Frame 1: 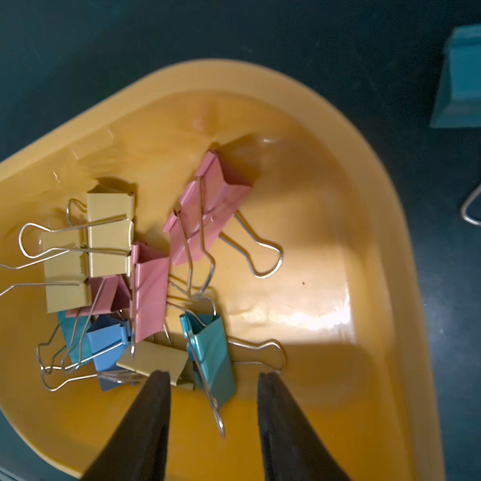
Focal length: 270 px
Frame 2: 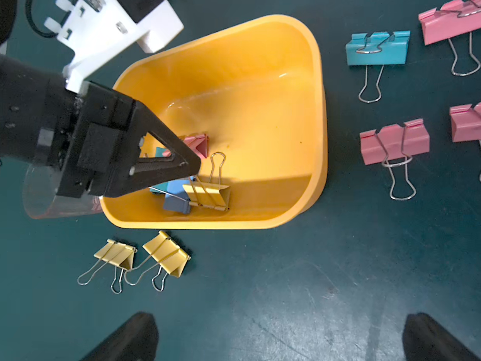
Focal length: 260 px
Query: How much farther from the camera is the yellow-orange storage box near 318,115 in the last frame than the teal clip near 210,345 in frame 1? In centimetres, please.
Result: 4.0
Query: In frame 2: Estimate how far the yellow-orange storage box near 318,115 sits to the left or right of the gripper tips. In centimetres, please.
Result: 3.0 right
